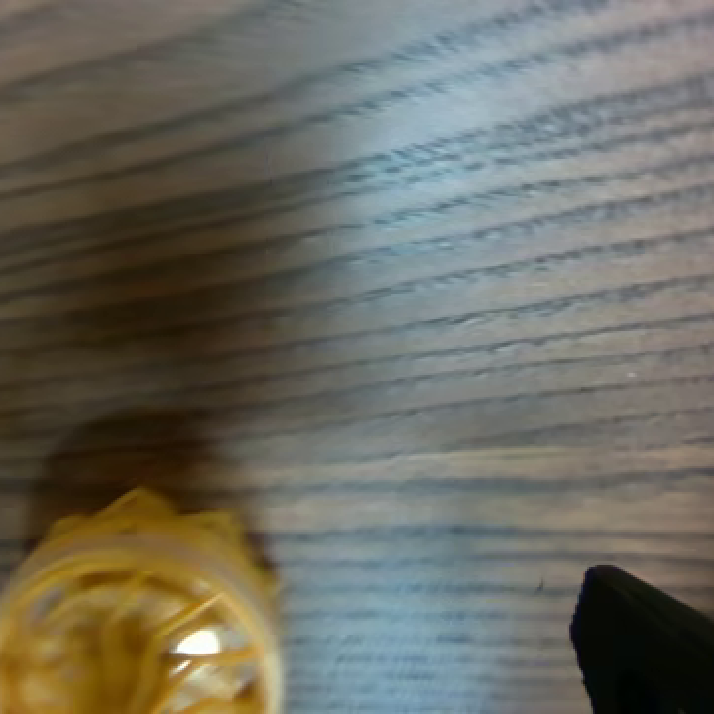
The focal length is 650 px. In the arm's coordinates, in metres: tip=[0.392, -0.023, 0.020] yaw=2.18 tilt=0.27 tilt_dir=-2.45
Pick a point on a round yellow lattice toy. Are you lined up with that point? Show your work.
Round yellow lattice toy: at (129, 627)
Spot straight below the gripper: (264, 508)
Error right in the image ~ -0.020 m
Error up in the image ~ -0.010 m
Image right, in the arm's axes = (cos(yaw), sin(yaw)) = (cos(2.18), sin(2.18)) = (-0.572, 0.820)
Image up, in the arm's axes = (-sin(yaw), cos(yaw)) = (-0.820, -0.572)
Move = error right * image right + error up * image up = -0.020 * (-0.572, 0.820) + (-0.010) * (-0.820, -0.572) = (0.020, -0.011) m
New position = tip + move = (0.392, -0.023) + (0.020, -0.011) = (0.412, -0.034) m
Length of the move = sqrt(0.020**2 + (-0.011)**2) = 0.023 m
Lined up (within 0.02 m)? 0.023 >= 0.02, so no
